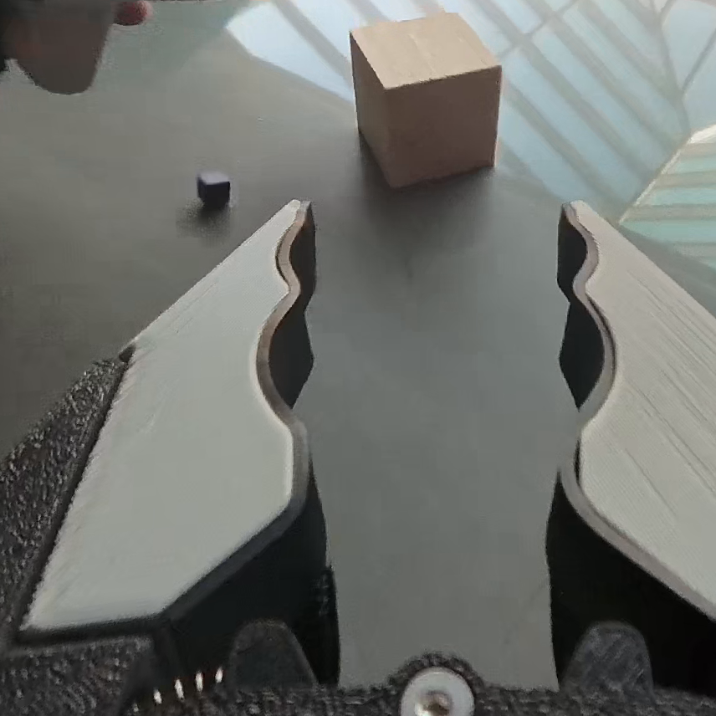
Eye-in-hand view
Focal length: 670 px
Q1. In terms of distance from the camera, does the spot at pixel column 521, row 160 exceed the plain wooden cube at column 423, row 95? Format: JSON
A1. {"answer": true}

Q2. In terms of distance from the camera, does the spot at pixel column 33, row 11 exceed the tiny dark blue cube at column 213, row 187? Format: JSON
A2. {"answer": false}

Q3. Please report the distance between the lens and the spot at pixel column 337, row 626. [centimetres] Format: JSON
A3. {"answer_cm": 18.9}

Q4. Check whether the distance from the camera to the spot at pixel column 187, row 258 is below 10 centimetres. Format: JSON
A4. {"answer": false}

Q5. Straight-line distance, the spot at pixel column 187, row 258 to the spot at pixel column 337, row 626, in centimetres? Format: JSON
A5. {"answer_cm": 15.3}

